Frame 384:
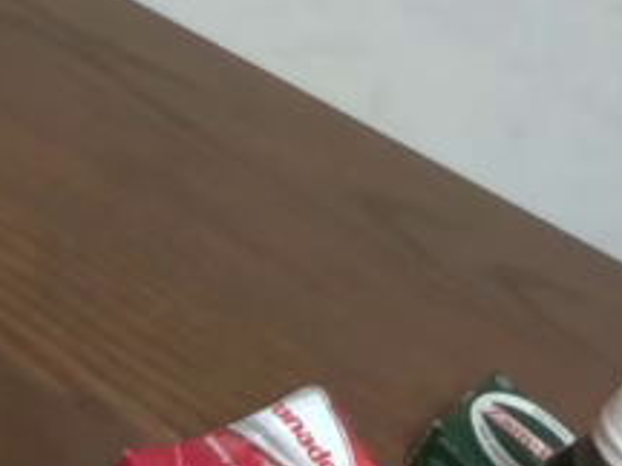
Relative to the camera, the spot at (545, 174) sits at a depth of six hundred twenty millimetres.
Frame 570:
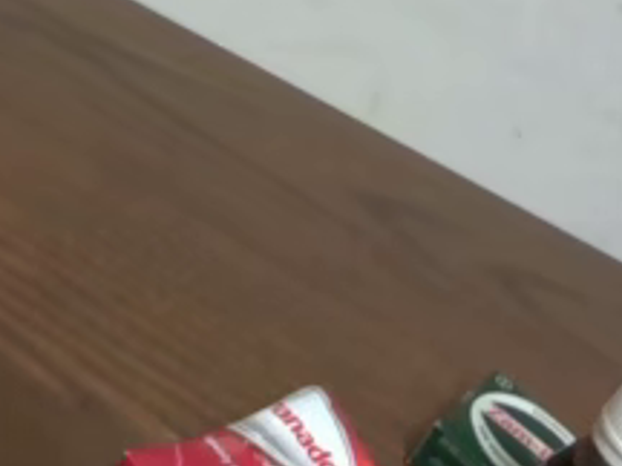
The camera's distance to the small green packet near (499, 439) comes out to three hundred seventy-five millimetres.
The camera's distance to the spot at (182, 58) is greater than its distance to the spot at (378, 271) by one hundred fifteen millimetres.
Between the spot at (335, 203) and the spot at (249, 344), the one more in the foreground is the spot at (249, 344).
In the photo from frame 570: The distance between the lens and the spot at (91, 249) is four hundred four millimetres.
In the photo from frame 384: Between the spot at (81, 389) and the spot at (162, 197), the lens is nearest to the spot at (81, 389).
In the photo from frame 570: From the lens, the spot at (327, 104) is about six hundred forty-one millimetres away.
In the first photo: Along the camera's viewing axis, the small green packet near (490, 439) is three hundred seventy-three millimetres out.
